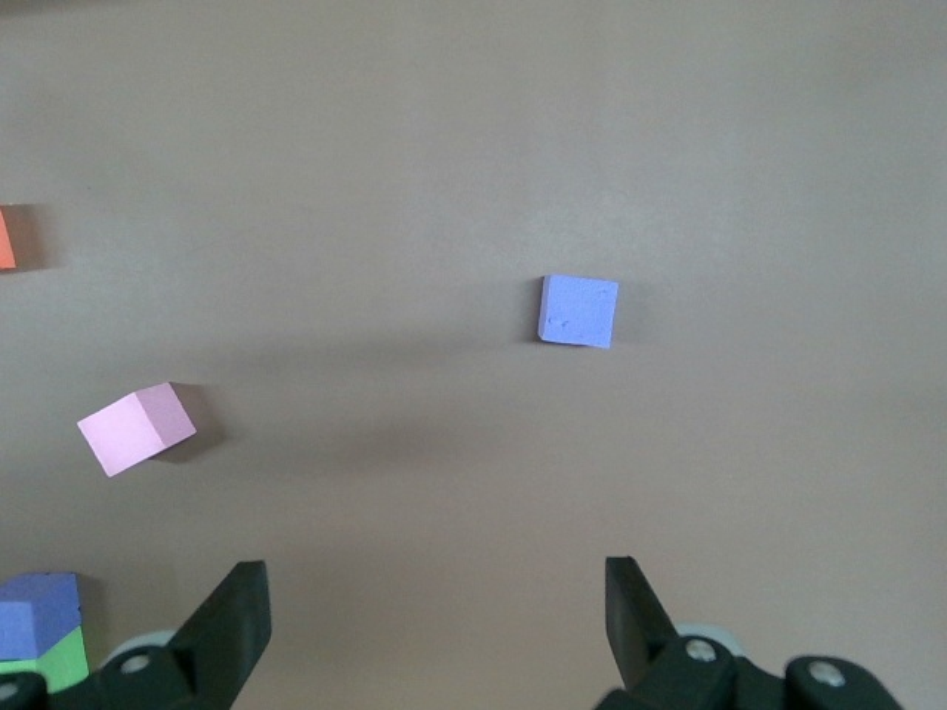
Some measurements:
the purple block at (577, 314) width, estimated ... 6 centimetres.
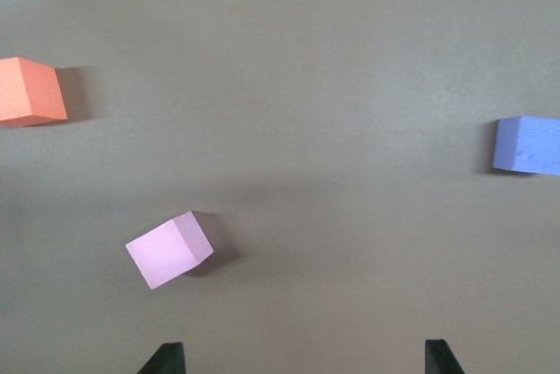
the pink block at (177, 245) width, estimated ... 6 centimetres.
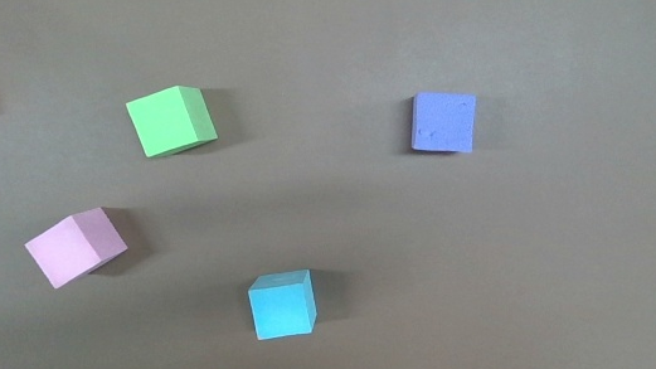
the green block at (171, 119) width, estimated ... 8 centimetres.
